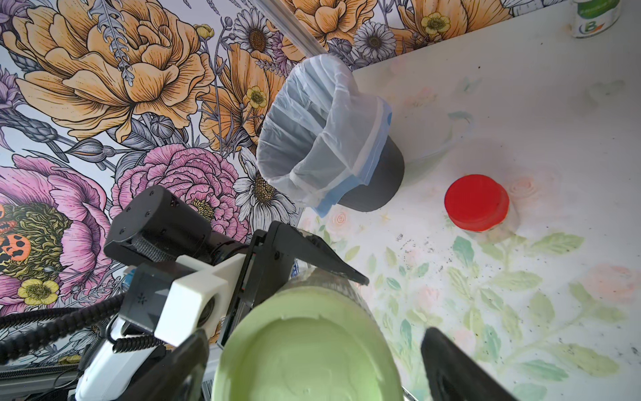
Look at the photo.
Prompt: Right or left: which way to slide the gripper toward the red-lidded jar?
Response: right

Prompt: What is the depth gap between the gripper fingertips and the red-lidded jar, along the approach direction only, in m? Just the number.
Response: 0.209

